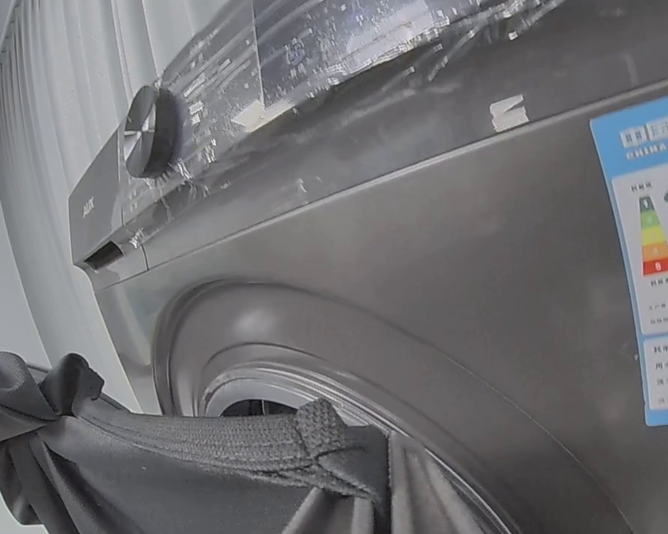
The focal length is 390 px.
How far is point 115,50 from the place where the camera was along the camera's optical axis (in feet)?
3.81

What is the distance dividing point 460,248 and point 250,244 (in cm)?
11.6

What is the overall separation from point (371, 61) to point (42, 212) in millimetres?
2807

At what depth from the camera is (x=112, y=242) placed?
330mm

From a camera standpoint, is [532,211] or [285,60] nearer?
[532,211]

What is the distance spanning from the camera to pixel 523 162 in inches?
4.46

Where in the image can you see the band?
(311,437)

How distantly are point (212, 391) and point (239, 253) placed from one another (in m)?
0.15

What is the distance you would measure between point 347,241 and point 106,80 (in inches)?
60.30

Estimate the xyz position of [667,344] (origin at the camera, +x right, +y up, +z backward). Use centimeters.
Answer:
(10.9, -2.9, -10.0)

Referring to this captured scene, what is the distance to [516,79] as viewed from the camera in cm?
10.5

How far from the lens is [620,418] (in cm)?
11.7

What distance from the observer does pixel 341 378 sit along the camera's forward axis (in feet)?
0.70

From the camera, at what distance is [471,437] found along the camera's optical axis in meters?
0.17

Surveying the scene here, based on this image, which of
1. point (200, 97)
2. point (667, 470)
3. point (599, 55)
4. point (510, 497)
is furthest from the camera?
point (200, 97)

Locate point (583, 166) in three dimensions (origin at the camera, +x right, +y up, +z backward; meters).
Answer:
(0.077, 0.030, -0.102)

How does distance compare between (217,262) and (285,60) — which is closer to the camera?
(285,60)

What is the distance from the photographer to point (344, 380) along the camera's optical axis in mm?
215
